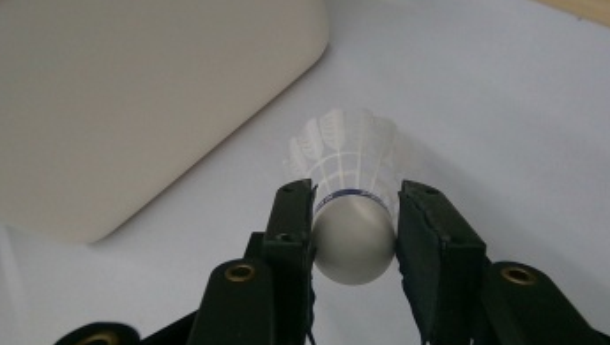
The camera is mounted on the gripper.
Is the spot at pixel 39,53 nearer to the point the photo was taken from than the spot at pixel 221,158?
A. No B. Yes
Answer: B. Yes
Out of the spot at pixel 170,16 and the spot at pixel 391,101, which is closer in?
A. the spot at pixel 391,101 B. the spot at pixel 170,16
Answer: B. the spot at pixel 170,16
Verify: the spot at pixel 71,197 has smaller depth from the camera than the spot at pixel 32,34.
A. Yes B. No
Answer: B. No
